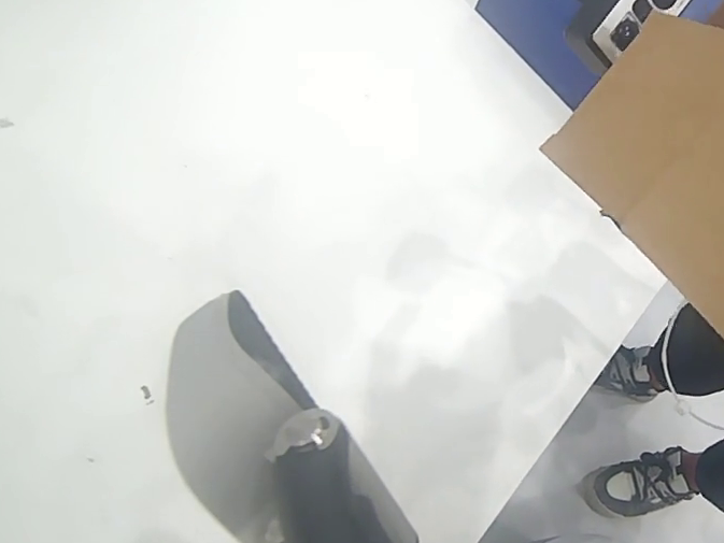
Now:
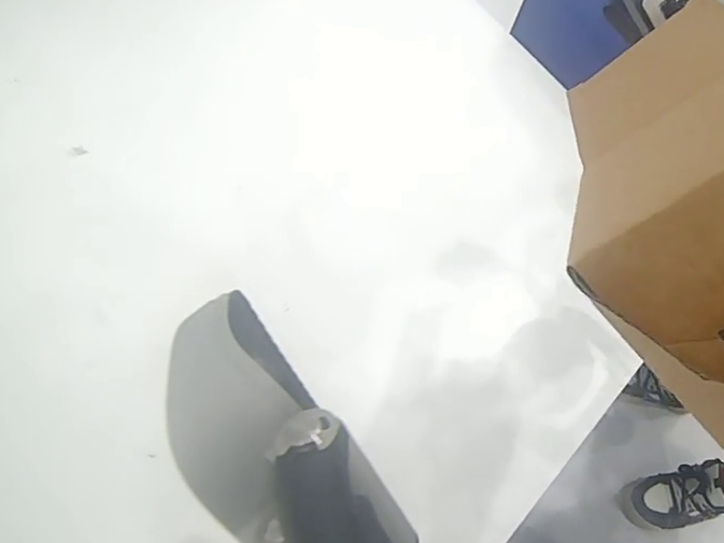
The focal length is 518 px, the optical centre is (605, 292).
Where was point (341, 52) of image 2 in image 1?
[297, 23]
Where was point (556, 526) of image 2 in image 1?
[521, 516]
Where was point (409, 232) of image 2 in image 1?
[373, 217]
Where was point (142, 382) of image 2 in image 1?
[82, 378]
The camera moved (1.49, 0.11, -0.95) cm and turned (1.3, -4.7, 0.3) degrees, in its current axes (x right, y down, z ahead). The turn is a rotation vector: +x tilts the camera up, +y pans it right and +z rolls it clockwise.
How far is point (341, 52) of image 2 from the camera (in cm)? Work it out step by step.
Same point in image 1: (297, 23)
Lens distortion: too large to triangulate
Depth by eye: about 51.2 cm
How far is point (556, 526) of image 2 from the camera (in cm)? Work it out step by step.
Same point in image 1: (521, 516)
Lens distortion: small
Without the rotation = (521, 516) rotated by (-1.3, 4.7, -0.3) degrees = (565, 528)
Parallax in x = 565 - 556 = 9 px, too small to triangulate
Depth by eye: about 107.1 cm
